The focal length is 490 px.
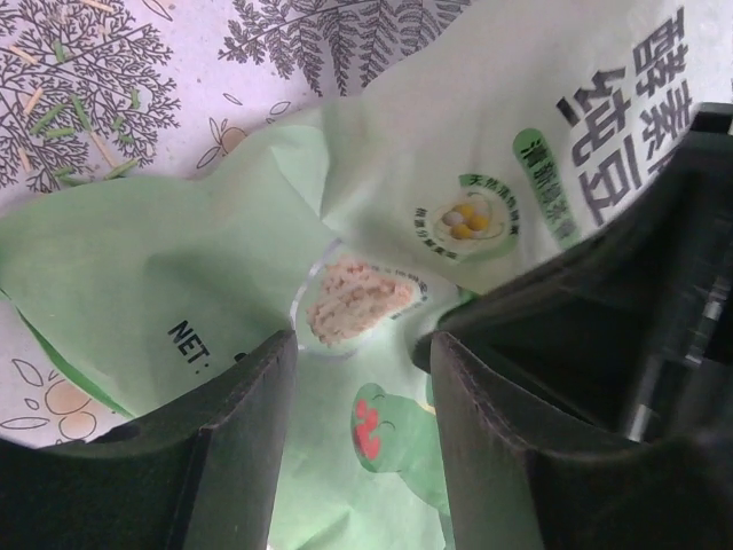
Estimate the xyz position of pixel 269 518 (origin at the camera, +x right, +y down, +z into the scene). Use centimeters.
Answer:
(-2.3, 5.8, 11.6)

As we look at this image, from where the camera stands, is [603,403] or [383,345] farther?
[383,345]

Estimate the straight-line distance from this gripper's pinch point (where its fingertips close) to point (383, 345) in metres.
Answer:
0.035

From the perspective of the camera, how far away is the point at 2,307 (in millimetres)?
132

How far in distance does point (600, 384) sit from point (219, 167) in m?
0.131

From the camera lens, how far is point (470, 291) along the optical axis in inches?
7.55

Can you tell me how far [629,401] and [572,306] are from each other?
0.093 ft

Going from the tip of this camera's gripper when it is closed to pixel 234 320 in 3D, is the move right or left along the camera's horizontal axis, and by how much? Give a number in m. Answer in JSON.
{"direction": "left", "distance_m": 0.037}

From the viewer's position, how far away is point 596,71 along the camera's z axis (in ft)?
0.520

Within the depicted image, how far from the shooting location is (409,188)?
0.172 metres

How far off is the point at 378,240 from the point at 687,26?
128 mm

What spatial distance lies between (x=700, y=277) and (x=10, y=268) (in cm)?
15.8

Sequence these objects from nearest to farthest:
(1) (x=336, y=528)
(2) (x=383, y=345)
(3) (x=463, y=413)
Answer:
(3) (x=463, y=413) < (1) (x=336, y=528) < (2) (x=383, y=345)

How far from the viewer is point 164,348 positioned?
0.417 ft

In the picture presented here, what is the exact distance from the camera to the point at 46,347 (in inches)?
5.32

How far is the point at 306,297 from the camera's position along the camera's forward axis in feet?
0.491

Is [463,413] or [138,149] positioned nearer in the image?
[463,413]

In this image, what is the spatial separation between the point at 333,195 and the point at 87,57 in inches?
3.31

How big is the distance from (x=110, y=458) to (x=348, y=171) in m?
0.146

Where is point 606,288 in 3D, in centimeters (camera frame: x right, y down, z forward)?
(6.1, 0.3, 12.4)

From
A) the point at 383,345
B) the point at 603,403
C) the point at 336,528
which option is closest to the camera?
the point at 603,403

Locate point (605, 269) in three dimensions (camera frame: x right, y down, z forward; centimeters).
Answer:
(6.0, -0.1, 12.2)

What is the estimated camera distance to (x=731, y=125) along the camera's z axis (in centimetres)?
12.4

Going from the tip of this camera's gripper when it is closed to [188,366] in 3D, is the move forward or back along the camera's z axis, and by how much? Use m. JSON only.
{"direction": "back", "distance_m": 0.019}

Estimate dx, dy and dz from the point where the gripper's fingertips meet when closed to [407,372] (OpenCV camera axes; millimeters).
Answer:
(17, 18, 43)

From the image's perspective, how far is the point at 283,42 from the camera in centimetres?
17.5

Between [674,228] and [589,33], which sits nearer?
[674,228]
